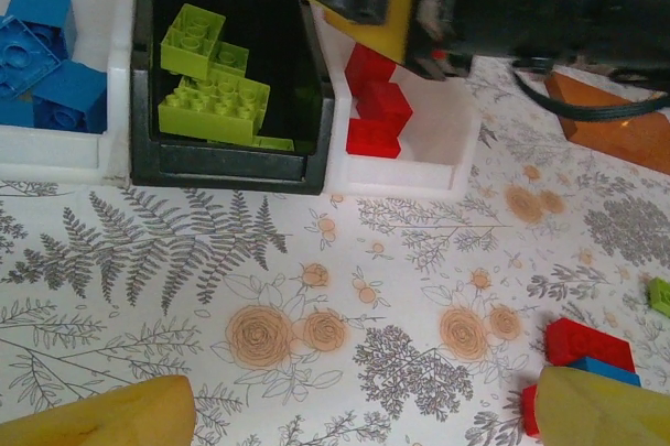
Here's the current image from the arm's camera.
Query: After the wrist spins the camera half a turn around its viewing axis, where would the blue brick @ 45,10 be relative to the red lego @ 571,340: right or left?
Result: right
Query: Of two statements, 'the blue brick @ 45,10 is left of the centre' and 'the blue brick @ 45,10 is right of the centre', which is true, the second or the first?
Result: the first
Query: In a 180-degree rotated copy of this photo, is the gripper to the left of the red lego @ 571,340?
Result: no
Query: Suppose a haze effect is added that grows stronger toward the top of the picture; which of the blue brick @ 45,10 or the red lego @ 571,340 looks hazier?
Result: the blue brick
